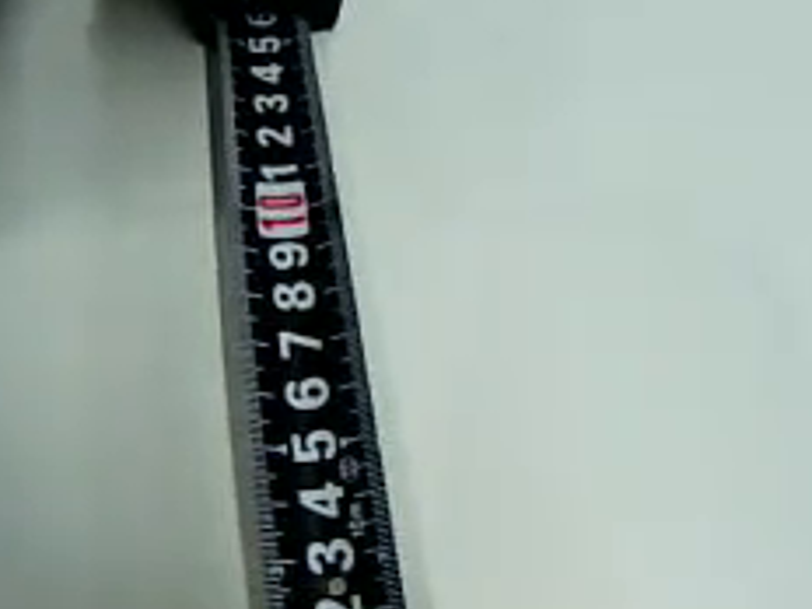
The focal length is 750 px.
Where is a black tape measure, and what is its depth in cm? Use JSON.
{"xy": [316, 498], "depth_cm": 12.7}
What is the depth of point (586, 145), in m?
0.172
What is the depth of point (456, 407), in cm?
14.8
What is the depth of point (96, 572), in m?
0.138
